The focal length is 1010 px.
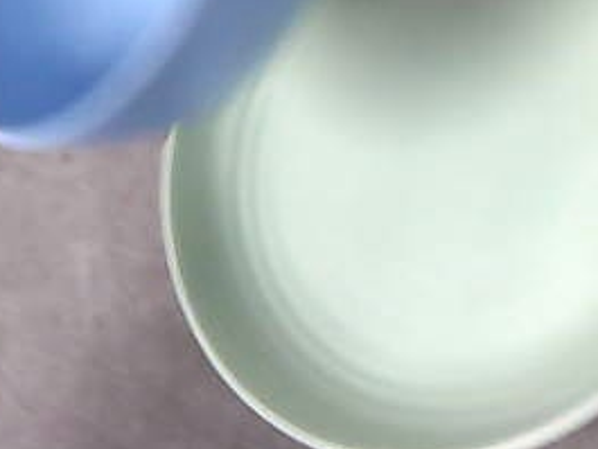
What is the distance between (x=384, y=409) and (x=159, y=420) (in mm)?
93

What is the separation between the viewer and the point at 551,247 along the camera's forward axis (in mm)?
294

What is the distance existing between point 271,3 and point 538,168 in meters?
0.10

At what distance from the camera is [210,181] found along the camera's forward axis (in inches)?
14.06

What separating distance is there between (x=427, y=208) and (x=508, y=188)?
27 mm

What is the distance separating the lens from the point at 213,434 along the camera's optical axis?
13.92 inches

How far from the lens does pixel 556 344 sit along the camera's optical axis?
288 millimetres

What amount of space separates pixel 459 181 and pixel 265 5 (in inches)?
3.63

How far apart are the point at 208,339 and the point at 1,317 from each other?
137mm

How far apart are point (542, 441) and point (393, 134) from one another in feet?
0.36

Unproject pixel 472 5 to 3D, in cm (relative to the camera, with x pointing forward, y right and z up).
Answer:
(32.4, 5.7, 7.1)

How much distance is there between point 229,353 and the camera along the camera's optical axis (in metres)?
0.33

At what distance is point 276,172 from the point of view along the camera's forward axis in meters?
0.35

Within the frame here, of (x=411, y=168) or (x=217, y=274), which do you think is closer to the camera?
(x=411, y=168)

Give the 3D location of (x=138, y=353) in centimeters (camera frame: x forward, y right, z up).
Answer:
(38.0, -5.8, -4.6)

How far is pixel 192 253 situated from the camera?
1.134 feet

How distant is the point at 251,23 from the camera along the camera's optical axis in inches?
10.12

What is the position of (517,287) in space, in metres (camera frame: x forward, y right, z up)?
(0.298, 0.064, -0.018)

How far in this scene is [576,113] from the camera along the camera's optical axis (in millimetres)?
297
